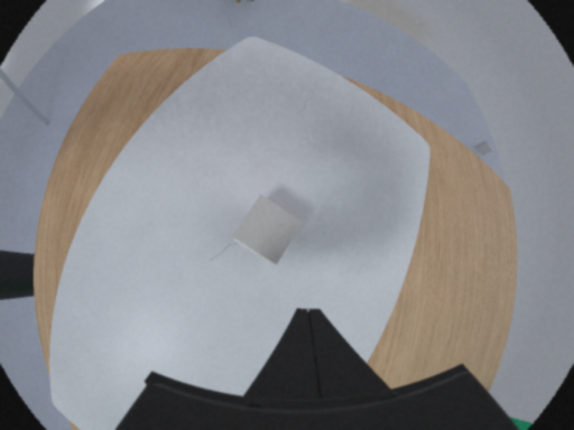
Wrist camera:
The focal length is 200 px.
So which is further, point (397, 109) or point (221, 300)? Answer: Looks like point (397, 109).
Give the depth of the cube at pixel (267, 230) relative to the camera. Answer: The depth is 12.2 cm.
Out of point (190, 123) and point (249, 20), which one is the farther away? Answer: Point (249, 20) is further.
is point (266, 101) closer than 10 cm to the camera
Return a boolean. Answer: False
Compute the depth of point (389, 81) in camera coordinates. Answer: Its depth is about 161.2 cm.
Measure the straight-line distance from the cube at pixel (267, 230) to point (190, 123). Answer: Approximately 12.5 cm.
